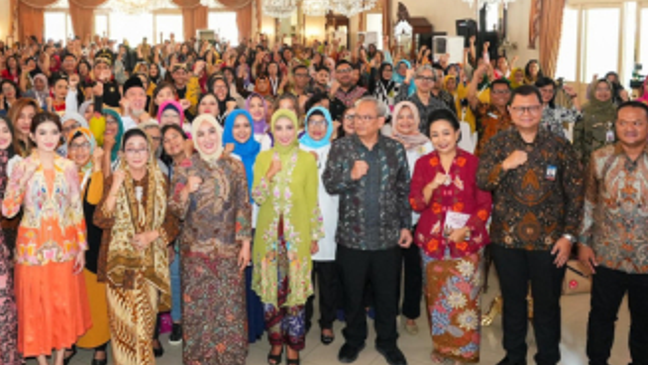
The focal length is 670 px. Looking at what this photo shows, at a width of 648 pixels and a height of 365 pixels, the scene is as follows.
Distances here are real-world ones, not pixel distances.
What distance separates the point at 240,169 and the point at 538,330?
1.86 m

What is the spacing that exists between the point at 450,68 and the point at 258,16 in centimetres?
1329

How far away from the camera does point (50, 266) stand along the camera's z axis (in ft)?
11.1

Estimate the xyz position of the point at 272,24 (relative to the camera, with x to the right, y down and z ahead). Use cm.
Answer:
(-169, -506, 2135)

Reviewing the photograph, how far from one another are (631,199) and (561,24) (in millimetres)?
8250

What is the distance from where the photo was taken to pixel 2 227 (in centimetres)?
346

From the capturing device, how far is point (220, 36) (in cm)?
2086

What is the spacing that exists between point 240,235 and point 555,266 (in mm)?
1696

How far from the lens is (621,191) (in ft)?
11.6

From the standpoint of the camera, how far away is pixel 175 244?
13.7 ft

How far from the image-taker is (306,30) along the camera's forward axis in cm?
2012

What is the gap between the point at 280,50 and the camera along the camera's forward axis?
12681mm

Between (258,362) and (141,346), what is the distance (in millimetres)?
763

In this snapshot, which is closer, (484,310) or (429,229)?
(429,229)

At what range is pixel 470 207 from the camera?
3.84m

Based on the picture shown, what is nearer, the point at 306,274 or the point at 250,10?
the point at 306,274

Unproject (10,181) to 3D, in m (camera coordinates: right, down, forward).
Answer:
(-1.55, 0.00, 3.20)

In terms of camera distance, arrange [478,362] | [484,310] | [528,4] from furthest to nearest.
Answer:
1. [528,4]
2. [484,310]
3. [478,362]

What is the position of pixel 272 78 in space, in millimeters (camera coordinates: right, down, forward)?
(-670, -1326, 8493)

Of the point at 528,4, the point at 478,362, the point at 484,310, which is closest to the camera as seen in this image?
the point at 478,362

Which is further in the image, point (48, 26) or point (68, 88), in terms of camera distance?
point (48, 26)

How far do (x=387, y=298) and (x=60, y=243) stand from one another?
1875mm

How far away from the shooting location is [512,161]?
3561 mm
